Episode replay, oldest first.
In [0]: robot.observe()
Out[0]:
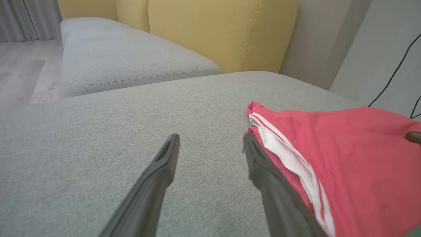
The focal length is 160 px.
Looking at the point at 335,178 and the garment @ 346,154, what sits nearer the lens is the point at 335,178.
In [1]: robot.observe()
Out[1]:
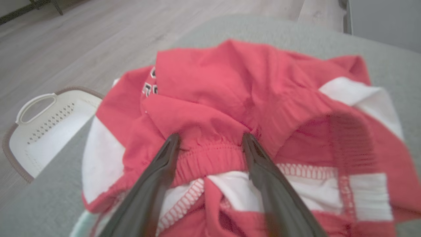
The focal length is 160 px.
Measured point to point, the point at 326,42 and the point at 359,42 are 5.3 cm apart.
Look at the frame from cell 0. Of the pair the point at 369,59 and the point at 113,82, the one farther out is the point at 369,59.
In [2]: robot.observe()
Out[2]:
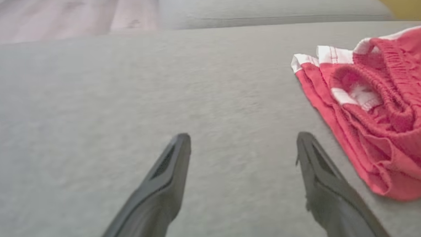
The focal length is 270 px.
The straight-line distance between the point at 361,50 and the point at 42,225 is 24.9 cm.
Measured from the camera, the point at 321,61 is 23.4 cm away.
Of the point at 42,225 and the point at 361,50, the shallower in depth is the point at 42,225.
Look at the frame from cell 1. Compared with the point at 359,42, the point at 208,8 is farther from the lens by 89.0 cm.
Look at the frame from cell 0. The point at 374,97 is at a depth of 72.4 cm.
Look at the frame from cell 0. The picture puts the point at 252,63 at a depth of 67.7 cm.
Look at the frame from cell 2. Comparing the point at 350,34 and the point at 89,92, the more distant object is the point at 350,34.
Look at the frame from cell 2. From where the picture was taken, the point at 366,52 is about 21.3 cm away.
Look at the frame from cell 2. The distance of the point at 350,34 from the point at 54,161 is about 35.5 cm.
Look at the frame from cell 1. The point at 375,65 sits 17.3 cm from the camera.
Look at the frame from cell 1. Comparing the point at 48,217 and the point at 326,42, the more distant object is the point at 326,42.
